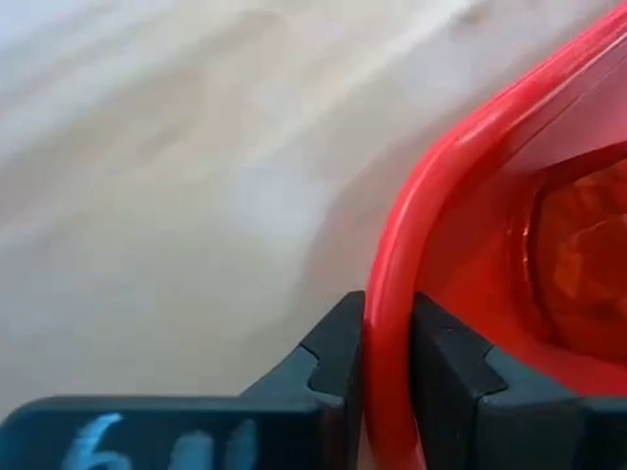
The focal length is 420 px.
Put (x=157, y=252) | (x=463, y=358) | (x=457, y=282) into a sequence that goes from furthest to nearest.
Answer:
(x=457, y=282), (x=157, y=252), (x=463, y=358)

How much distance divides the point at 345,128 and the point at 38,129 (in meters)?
0.064

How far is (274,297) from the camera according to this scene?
98 mm

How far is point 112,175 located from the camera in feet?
0.284

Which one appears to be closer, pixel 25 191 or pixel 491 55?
pixel 25 191

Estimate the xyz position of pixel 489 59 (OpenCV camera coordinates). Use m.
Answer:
(0.055, -0.055, 0.127)

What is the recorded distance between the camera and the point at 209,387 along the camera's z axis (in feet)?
0.301

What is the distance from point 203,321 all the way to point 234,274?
0.039 feet

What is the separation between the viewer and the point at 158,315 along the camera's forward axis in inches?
3.48

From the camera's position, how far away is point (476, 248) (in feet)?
0.381

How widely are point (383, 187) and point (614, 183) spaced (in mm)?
76

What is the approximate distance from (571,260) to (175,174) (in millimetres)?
112

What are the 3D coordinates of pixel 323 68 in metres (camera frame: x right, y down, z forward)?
(0.003, -0.041, 0.105)

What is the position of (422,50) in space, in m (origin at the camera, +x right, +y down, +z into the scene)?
(0.031, -0.052, 0.118)

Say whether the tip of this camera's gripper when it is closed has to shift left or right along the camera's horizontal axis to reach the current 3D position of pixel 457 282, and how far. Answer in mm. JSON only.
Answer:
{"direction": "right", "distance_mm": 21}

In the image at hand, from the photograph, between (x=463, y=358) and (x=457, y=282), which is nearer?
(x=463, y=358)

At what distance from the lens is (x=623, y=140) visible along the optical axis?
135mm

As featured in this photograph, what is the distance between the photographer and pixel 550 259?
0.121 m

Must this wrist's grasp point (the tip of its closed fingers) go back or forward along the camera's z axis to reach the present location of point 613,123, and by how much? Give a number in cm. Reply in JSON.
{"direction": "forward", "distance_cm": 2.6}

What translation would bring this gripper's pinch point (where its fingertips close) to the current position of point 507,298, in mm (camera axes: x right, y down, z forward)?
(38, -2, 11)

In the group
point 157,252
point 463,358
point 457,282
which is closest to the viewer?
point 463,358

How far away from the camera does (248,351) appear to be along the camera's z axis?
3.75 inches

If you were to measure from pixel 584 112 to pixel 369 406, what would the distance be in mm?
115

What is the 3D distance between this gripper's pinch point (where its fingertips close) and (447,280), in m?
0.019

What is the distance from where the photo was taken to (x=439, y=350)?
0.072 metres

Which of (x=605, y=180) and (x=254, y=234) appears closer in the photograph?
(x=254, y=234)

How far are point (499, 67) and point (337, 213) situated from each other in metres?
0.075
